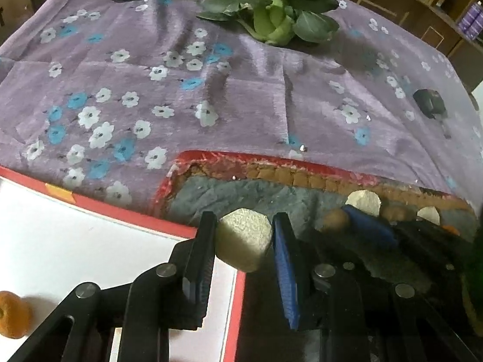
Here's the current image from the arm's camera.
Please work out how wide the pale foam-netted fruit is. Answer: Around 25mm.
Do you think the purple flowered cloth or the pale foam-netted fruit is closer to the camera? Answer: The pale foam-netted fruit.
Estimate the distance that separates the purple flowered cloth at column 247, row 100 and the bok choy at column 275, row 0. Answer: Around 135mm.
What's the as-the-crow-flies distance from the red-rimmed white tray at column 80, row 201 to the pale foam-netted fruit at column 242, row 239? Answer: Around 119mm.
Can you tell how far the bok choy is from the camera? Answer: Around 280mm.
